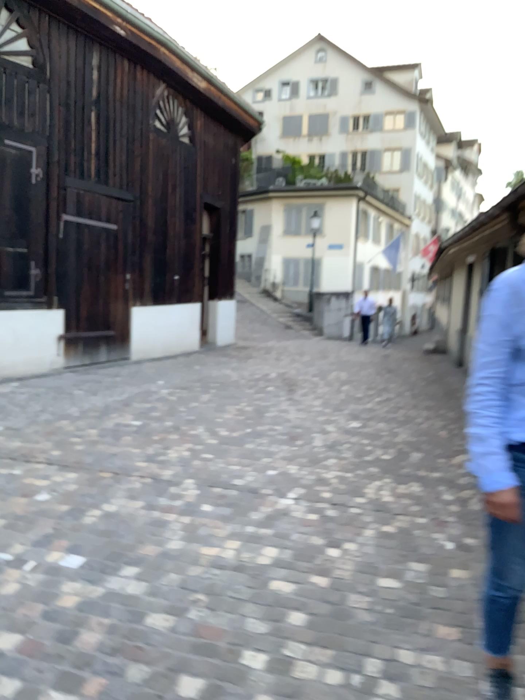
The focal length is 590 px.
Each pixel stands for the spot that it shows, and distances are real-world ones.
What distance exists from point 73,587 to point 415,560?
1.55 m

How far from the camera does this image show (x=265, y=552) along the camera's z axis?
9.31 ft

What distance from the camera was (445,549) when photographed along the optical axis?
9.59 feet

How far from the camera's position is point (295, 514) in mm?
3305

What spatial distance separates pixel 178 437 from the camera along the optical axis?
4.82 m

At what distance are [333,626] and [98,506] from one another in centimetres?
163

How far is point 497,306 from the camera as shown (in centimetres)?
162

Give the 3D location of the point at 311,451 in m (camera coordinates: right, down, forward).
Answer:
(0.39, 0.84, 4.53)

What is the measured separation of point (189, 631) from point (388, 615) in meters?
0.79

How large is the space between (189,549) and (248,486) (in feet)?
3.03

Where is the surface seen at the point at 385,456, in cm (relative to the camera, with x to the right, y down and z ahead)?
(93, 86, 443)

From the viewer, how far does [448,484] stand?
152 inches

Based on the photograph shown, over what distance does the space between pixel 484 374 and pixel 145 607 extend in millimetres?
1619

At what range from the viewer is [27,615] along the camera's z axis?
2.27 m

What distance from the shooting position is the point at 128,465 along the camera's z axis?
4.08 metres

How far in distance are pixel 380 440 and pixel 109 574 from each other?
2832mm

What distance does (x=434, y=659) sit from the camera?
2088 millimetres

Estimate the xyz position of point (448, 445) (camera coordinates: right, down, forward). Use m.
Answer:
(1.52, 0.84, 4.78)
